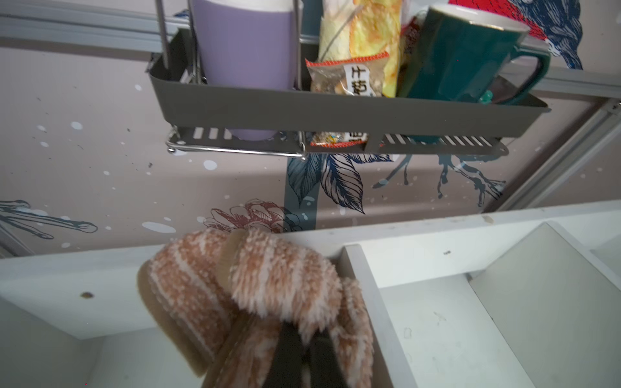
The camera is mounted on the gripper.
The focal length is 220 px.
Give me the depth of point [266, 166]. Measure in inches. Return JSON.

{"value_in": 17.5}

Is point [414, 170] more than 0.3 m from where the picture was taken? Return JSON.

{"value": true}

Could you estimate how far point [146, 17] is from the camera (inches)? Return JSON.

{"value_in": 9.2}

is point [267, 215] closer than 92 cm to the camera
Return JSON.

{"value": true}

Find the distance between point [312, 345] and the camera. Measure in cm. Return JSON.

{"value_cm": 7.1}

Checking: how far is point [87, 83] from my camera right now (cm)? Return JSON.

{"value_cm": 29.8}

